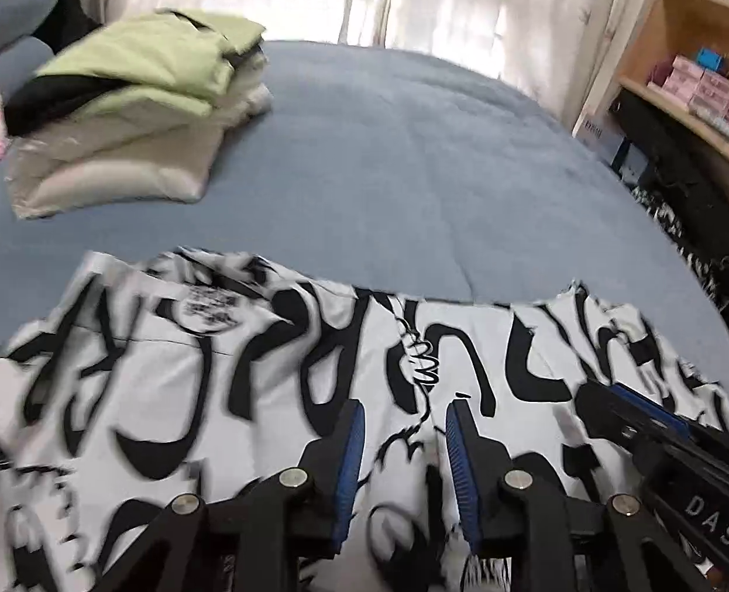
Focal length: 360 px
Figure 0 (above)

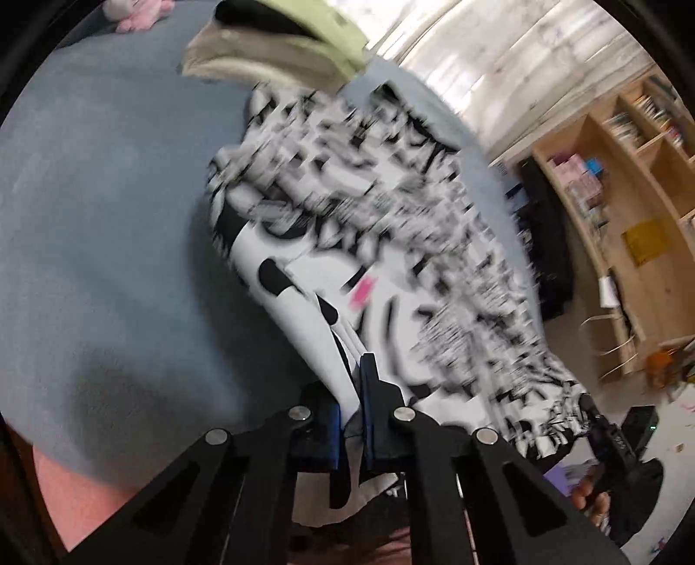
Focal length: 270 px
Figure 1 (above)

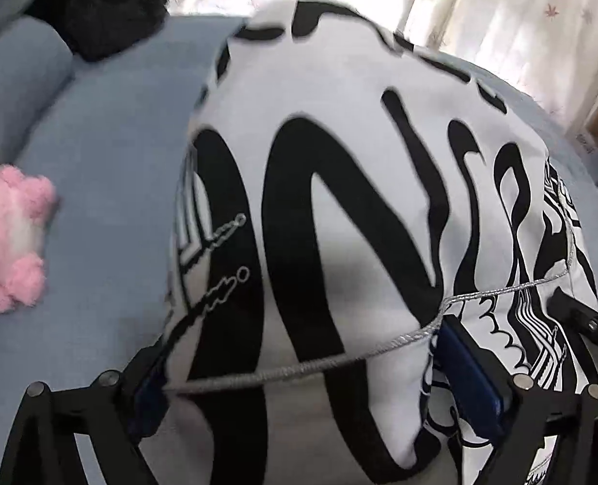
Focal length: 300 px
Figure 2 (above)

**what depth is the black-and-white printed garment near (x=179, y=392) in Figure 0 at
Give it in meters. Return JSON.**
{"result_m": 0.185}

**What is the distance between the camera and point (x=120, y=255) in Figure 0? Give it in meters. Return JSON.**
{"result_m": 0.266}

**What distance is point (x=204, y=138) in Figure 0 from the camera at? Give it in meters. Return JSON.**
{"result_m": 0.332}

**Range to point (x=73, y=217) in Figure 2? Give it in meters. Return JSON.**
{"result_m": 0.287}

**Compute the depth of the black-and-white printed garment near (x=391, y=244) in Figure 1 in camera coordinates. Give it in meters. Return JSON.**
{"result_m": 0.341}

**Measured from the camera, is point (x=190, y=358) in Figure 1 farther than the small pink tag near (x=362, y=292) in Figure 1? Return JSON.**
{"result": false}

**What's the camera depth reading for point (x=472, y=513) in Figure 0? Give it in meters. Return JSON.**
{"result_m": 0.072}

